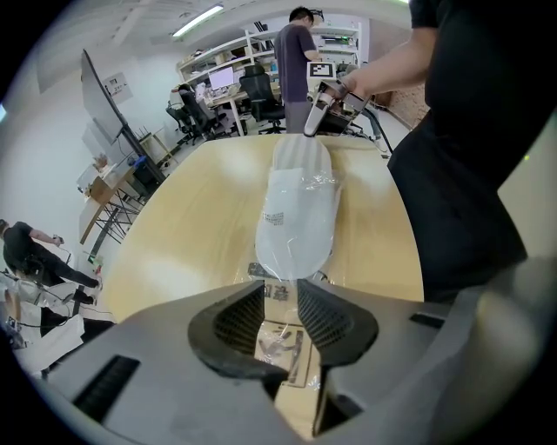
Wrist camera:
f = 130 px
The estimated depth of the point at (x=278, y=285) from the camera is 15.2 cm.
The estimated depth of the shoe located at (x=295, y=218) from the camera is 15.0 cm.
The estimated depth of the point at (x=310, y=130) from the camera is 25.3 cm.
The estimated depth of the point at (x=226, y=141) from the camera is 41.6 cm.
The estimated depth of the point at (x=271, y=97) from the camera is 162.1 cm.
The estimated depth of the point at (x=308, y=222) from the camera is 14.8 cm.
